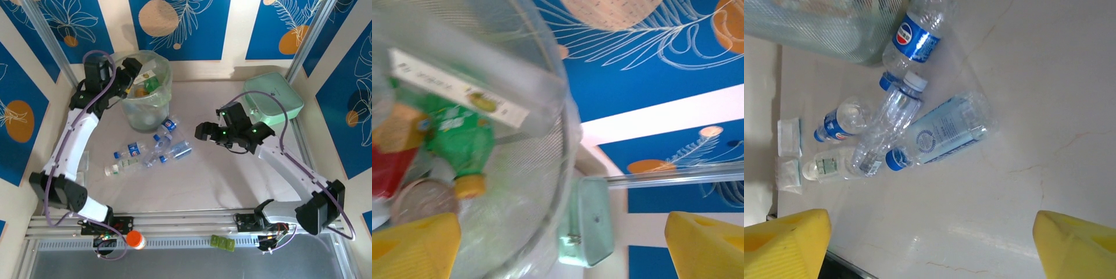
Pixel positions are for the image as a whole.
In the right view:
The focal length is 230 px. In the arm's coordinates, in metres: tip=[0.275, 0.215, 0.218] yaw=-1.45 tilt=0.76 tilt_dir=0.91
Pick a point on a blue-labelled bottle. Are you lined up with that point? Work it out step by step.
Blue-labelled bottle: at (948, 134)
Going straight down, the gripper lands at: (1029, 174)
Offset right in the image ≈ -0.078 m
Offset up in the image ≈ 0.046 m
Image right, in the arm's axes = (cos(yaw), sin(yaw)) = (cos(-1.45), sin(-1.45)) = (0.121, -0.993)
Image up, in the arm's axes = (-sin(yaw), cos(yaw)) = (0.993, 0.121)
Move = offset right × image right + offset up × image up = -0.078 × (0.121, -0.993) + 0.046 × (0.993, 0.121) = (0.036, 0.083) m
Goal = tip + move = (0.275, 0.215) + (0.036, 0.083) = (0.311, 0.298) m
Distance to move = √(0.036² + 0.083²) = 0.090 m
Lined up (within 0.02 m)? 0.090 ≥ 0.02, so no
